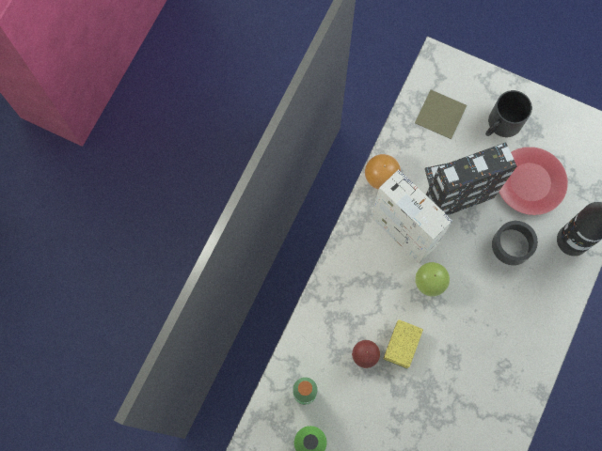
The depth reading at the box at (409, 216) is 6 ft.
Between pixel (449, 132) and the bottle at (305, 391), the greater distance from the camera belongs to pixel (449, 132).
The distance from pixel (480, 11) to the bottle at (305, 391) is 6 ft.
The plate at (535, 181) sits 7 ft from the camera.
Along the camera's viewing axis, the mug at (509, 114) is 7 ft out.
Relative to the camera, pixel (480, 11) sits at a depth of 10 ft.
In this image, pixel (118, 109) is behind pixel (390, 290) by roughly 3 ft.
